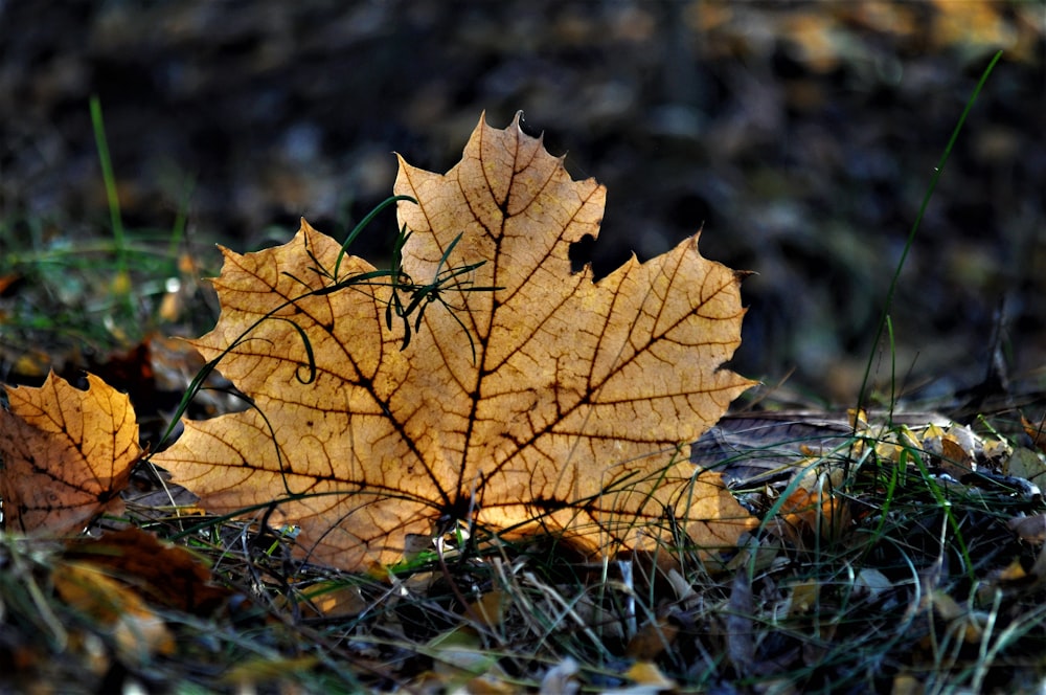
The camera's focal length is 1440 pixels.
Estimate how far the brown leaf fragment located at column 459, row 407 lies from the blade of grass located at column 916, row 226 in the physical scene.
approx. 10.9 centimeters
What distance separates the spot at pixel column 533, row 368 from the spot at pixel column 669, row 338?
approx. 3.0 centimeters
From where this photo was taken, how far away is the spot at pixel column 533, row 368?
approx. 30.9 centimeters
